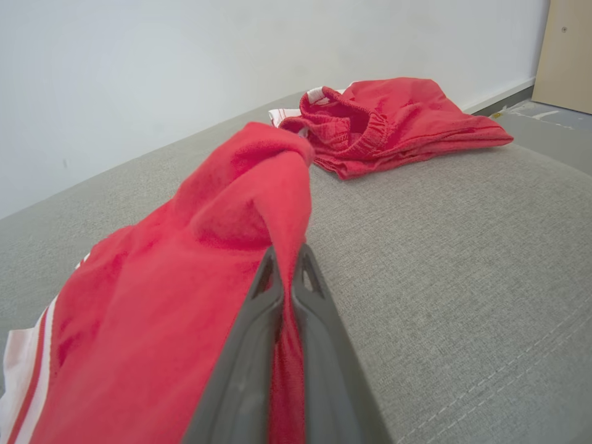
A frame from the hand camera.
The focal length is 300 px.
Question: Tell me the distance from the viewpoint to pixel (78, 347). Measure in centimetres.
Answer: 16.3

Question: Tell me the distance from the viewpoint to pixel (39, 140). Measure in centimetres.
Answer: 56.3

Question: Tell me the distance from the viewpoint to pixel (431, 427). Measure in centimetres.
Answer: 11.7

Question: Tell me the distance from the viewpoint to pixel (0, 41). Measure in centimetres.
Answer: 48.1

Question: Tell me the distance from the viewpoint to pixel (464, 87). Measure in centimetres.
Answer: 86.7

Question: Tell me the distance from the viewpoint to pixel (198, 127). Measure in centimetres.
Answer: 65.8

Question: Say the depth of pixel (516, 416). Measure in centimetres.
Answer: 11.6

